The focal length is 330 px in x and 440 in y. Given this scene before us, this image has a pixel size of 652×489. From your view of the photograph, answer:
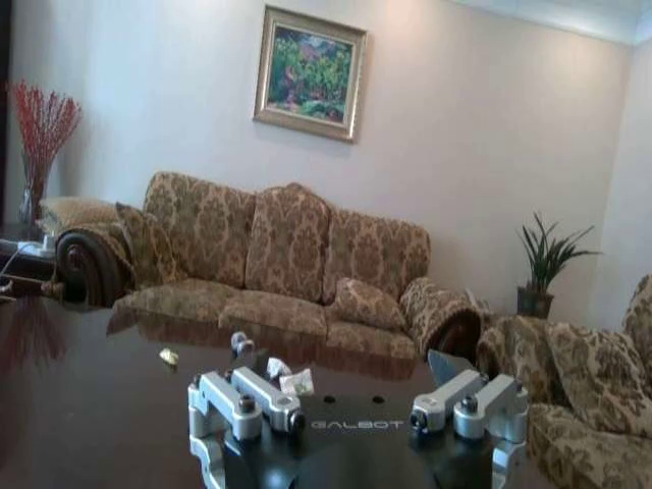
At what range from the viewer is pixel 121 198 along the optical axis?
8.343 ft

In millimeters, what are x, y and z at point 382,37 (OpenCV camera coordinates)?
(432, -1266, 2632)

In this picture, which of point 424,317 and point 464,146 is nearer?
point 424,317

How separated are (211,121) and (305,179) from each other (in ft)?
2.640

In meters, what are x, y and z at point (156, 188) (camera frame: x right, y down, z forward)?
(-1.198, -0.314, 2.301)

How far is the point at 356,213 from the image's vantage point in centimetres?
245.9

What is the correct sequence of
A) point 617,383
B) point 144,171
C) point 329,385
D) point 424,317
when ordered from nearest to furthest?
point 329,385 < point 617,383 < point 424,317 < point 144,171

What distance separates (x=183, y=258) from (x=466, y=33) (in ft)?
8.321

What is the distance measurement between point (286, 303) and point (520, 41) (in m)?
2.469

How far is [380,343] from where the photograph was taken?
1.777 metres

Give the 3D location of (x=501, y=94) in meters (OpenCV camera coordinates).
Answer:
(1.425, -0.954, 2.705)

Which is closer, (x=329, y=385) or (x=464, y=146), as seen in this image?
(x=329, y=385)

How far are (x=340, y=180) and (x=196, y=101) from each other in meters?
1.222

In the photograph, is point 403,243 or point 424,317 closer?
point 424,317

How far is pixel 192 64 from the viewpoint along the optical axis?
2.562 meters

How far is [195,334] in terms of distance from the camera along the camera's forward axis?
4.059 feet

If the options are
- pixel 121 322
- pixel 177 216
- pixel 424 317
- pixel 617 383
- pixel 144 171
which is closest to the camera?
pixel 121 322

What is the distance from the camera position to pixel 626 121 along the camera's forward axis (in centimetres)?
272.5

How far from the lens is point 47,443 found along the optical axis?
2.078ft

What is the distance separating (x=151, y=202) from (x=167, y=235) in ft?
0.678

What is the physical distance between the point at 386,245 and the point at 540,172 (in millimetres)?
1478

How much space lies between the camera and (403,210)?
270.6cm

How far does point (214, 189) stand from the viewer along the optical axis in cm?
235.4
